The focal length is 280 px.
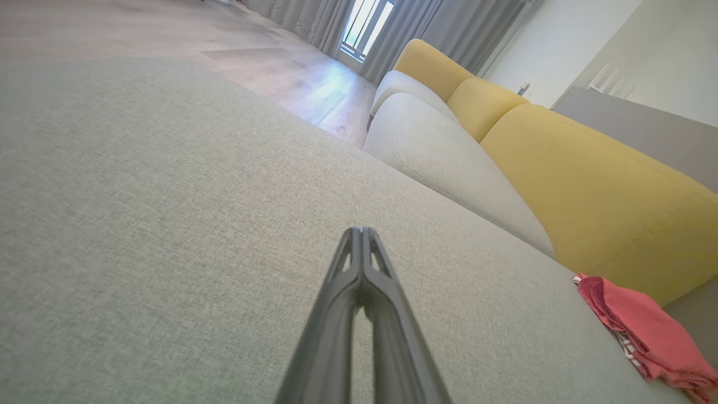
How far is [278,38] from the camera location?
2.575 metres

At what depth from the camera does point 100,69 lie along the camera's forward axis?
0.269m

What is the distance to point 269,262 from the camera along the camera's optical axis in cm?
18.8

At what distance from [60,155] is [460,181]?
0.685m

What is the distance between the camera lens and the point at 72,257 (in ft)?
0.444

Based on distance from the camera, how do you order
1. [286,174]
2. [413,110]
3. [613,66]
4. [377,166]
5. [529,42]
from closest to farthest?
[286,174]
[377,166]
[413,110]
[613,66]
[529,42]

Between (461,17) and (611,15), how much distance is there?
1831 millimetres

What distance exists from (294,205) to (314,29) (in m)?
3.721

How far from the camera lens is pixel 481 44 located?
3101 millimetres

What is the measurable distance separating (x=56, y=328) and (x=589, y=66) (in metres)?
2.225

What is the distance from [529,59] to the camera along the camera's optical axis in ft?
7.262

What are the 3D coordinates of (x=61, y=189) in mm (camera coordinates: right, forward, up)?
(-178, 156, 15)

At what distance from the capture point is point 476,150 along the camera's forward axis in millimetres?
1077

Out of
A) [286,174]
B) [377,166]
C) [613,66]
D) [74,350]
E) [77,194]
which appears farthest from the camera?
[613,66]

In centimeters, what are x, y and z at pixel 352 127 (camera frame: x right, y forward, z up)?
(-3.9, 172.2, 54.9)

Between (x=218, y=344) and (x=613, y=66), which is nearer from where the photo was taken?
(x=218, y=344)

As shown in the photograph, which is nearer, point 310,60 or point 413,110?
point 413,110

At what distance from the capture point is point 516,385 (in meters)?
0.217

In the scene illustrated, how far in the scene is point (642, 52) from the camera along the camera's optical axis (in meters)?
1.431

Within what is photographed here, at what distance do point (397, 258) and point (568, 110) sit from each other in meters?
1.831

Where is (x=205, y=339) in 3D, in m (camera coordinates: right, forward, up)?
(-0.080, 0.140, -0.065)

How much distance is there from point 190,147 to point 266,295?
15.4 cm
